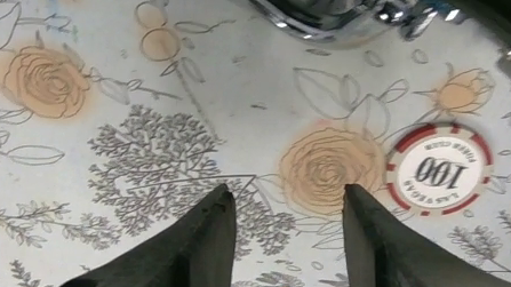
Question: How broad is the red-and-white chip at <439, 161>? I need it in metres.
Answer: 0.040 metres

Question: Please report the distance between the lens and the red-and-white chip at <439, 161>. I need it in metres.
Answer: 0.187 metres

